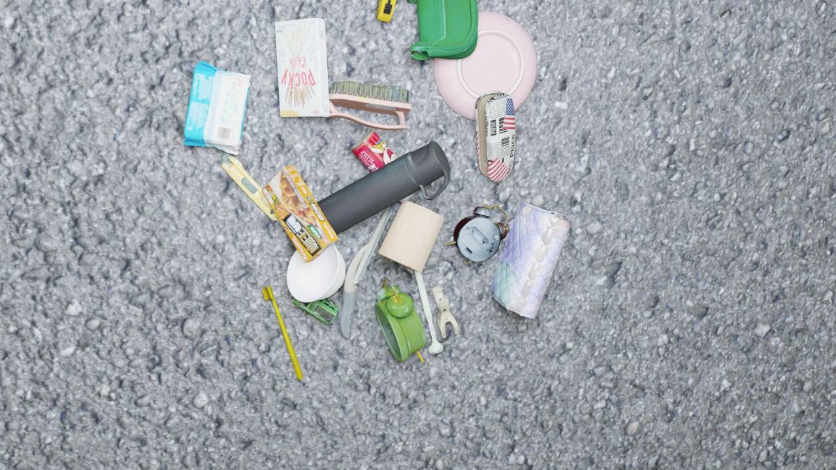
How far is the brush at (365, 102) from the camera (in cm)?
103.3
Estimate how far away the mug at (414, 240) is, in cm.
106.1
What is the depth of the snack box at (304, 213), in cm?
102.4
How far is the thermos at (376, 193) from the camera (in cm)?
101.2
